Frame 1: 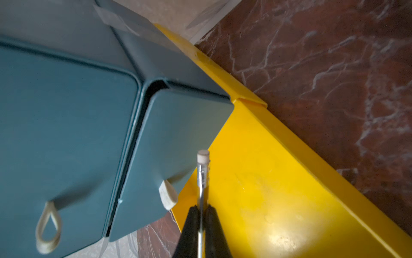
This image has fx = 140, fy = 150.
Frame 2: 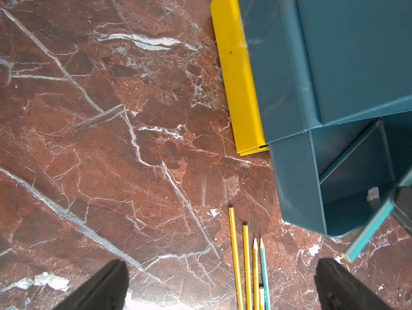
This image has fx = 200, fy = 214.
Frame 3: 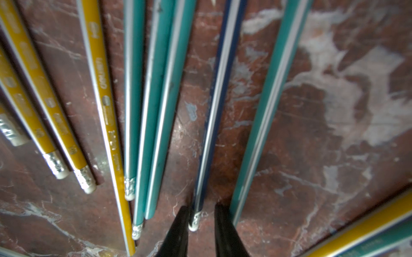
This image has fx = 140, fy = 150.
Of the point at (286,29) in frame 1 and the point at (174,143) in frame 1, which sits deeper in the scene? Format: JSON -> {"value": "point at (286,29) in frame 1"}
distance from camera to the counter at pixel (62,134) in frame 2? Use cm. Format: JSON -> {"value_cm": 23.4}
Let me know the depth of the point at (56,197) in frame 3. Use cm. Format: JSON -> {"value_cm": 11.9}
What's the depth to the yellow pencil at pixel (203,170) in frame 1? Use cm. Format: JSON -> {"value_cm": 8.5}
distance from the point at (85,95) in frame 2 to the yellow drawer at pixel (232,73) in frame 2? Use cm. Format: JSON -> {"value_cm": 17.7}
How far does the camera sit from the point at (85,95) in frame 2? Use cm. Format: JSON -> {"value_cm": 24.4}
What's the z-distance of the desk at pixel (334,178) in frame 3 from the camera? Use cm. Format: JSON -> {"value_cm": 7.3}
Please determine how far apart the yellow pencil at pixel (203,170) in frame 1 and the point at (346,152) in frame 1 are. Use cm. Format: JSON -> {"value_cm": 13.5}
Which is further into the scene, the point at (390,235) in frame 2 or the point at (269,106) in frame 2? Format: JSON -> {"value": "point at (390,235) in frame 2"}
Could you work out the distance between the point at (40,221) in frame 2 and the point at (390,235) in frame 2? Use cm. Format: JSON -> {"value_cm": 53.3}
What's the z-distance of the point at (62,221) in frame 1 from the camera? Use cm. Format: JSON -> {"value_cm": 10.5}
